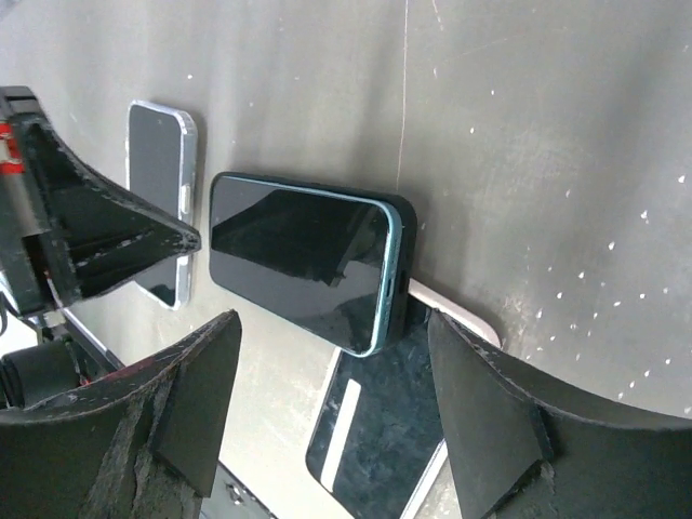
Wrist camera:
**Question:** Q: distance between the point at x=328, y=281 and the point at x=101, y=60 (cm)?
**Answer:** Approximately 29.5 cm.

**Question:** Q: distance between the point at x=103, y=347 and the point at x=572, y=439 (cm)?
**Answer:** Approximately 48.8 cm.

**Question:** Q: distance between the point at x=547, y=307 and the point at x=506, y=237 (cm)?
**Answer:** Approximately 3.4 cm.

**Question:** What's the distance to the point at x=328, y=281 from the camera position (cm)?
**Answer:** Somewhere near 21.1 cm.

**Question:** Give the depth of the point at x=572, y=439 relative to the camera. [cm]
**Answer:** The depth is 5.6 cm.

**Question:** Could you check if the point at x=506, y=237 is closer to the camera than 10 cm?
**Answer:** no

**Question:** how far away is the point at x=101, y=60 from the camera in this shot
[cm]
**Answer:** The depth is 34.6 cm.

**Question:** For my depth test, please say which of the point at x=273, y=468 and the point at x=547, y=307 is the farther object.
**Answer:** That would be the point at x=273, y=468.

